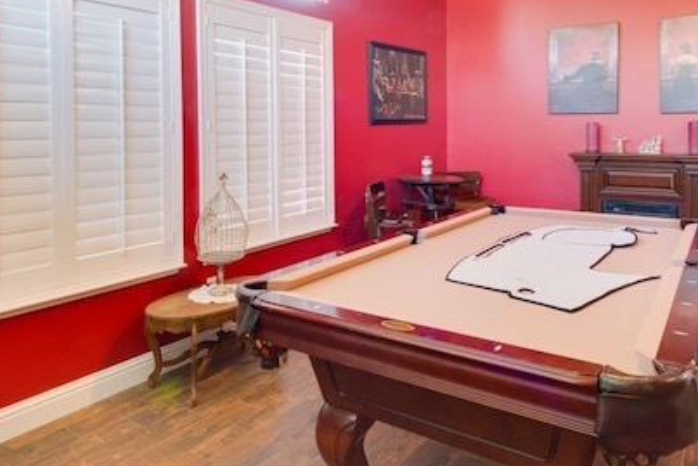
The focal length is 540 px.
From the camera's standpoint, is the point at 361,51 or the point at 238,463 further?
the point at 361,51

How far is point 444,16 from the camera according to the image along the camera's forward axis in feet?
17.6

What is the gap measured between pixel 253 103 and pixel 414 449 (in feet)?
7.14

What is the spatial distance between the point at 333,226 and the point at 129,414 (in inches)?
74.7

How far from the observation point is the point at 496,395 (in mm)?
1157

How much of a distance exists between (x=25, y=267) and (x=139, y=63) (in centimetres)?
110

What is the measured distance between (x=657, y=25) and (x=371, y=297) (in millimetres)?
4150

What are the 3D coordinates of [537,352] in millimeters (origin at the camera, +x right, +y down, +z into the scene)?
(404, 252, 1142)

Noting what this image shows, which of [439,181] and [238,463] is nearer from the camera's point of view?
[238,463]

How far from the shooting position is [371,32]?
14.2 feet

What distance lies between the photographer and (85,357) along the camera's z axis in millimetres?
2754

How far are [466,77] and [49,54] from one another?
3.95m

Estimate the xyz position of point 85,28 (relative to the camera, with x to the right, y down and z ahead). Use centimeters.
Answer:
(-121, -95, 255)

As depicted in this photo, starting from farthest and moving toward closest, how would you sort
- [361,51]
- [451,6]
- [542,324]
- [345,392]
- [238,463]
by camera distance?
[451,6]
[361,51]
[238,463]
[345,392]
[542,324]

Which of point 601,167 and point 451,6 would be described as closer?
point 601,167

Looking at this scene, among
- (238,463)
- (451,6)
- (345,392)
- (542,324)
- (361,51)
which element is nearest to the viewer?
(542,324)

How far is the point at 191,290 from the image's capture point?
3.07 meters

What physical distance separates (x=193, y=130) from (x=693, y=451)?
9.33 feet

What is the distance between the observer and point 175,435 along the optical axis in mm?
2488

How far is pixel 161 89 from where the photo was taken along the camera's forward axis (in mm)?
2863

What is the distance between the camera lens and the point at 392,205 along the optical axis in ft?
15.6

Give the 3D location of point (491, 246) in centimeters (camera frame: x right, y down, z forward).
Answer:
(60, 6, 224)

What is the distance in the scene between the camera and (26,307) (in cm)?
248
